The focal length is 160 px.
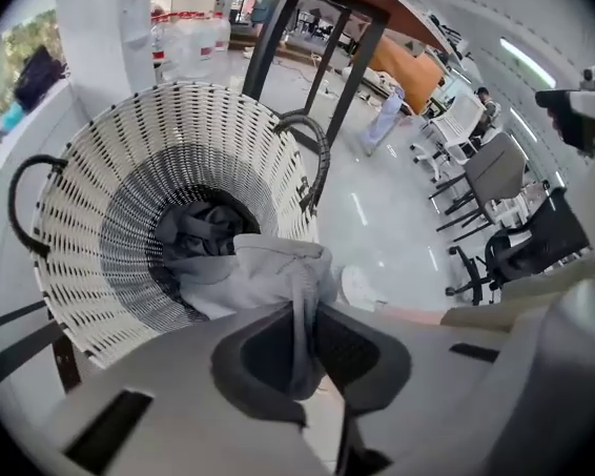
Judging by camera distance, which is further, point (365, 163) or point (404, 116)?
point (365, 163)

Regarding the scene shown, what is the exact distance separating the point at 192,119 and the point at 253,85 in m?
0.33

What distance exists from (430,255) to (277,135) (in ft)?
3.79

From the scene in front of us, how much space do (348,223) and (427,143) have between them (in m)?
2.55

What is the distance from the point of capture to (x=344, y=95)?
51.0cm

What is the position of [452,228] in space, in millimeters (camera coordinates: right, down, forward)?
(1471, -63, 1127)

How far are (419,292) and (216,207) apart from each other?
105.1cm

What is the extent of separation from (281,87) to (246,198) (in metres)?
1.35

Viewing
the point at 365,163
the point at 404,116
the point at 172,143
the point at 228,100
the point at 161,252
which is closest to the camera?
the point at 228,100

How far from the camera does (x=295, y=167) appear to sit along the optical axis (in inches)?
8.10

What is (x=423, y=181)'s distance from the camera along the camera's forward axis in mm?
1222

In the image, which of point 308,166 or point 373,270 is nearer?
point 373,270

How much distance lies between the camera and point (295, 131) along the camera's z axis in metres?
0.78

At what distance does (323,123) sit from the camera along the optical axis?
1.00 metres

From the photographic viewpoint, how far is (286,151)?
21.9cm

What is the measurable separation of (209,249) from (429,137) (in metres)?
3.29

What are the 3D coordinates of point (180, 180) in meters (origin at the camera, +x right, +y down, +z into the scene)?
(-0.337, -0.160, 0.379)

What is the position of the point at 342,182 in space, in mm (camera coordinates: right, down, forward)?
(246, -307, 818)

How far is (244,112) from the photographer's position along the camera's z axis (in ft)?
0.77

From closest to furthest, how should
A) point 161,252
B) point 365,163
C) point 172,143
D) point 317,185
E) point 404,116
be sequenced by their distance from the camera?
point 317,185 < point 172,143 < point 161,252 < point 404,116 < point 365,163

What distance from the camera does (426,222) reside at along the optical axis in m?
0.98

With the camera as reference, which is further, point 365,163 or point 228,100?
point 365,163

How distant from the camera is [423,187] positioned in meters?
1.17
